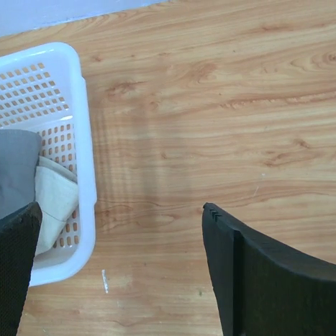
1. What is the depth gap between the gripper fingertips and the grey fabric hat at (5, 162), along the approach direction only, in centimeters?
17.0 cm
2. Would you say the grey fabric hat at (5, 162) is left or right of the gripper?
left
